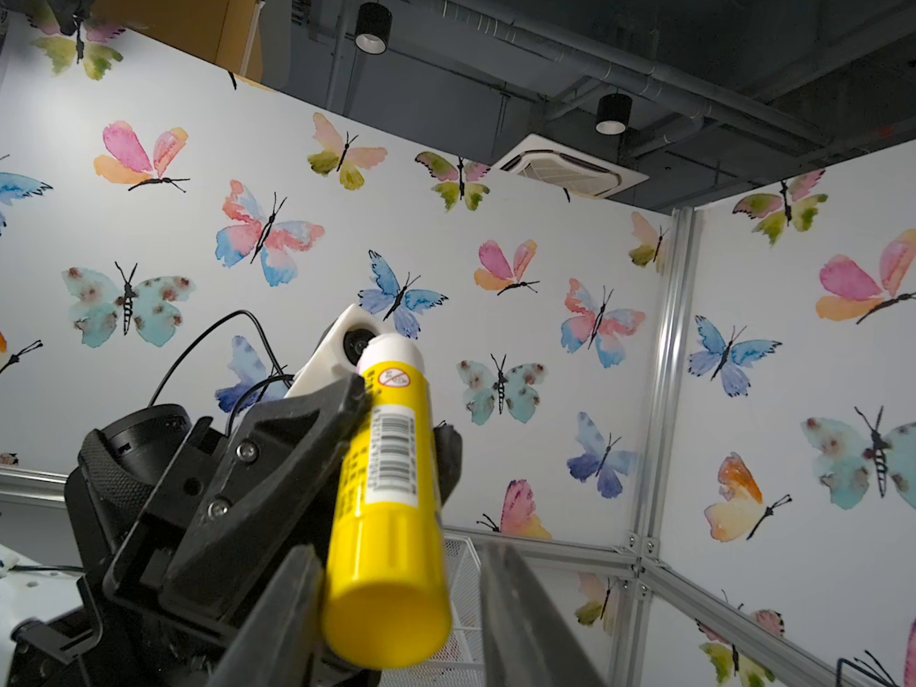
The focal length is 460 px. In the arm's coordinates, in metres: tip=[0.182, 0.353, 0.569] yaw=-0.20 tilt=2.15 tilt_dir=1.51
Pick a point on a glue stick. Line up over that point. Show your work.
Glue stick: pixel (390, 548)
Spot straight below the gripper: (395, 577)
Gap right in the image ≈ -0.003 m
Gap up in the image ≈ -0.006 m, ignoring height (the point only appears above the landing spot because of the viewpoint)
Image right, in the arm's axes = (cos(yaw), sin(yaw)) = (cos(-0.20), sin(-0.20)) = (0.980, -0.199)
Image up, in the arm's axes = (-sin(yaw), cos(yaw)) = (0.199, 0.980)
Move = gap right × image right + gap up × image up = -0.003 × (0.980, -0.199) + (-0.006) × (0.199, 0.980) = (-0.004, -0.005) m
Target = tip + move = (0.182, 0.353) + (-0.004, -0.005) = (0.178, 0.348) m
Distance to move = √((-0.004)² + (-0.005)²) = 0.006 m
Already lined up (within 0.02 m)? 0.006 < 0.02, so yes
